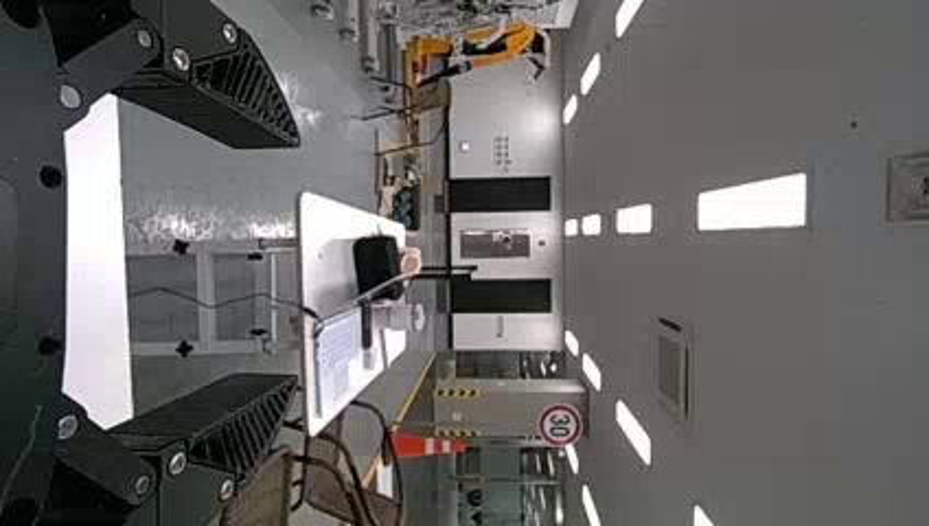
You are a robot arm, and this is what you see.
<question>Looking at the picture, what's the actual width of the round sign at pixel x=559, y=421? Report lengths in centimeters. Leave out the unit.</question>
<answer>42.0</answer>
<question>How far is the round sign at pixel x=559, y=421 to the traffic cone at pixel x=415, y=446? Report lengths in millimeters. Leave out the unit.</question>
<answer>1463</answer>
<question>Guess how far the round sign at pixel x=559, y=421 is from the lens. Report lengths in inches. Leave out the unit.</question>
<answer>188.2</answer>
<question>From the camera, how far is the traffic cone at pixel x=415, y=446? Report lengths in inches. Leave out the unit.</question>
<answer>181.6</answer>
